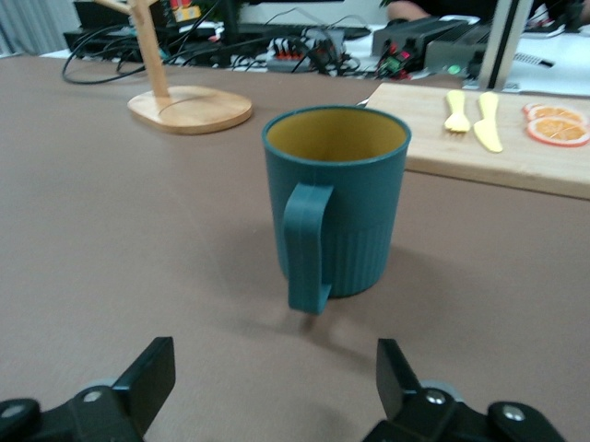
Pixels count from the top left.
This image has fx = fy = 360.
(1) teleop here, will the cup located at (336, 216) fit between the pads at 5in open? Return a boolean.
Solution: True
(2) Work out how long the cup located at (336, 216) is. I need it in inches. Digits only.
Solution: 4.8
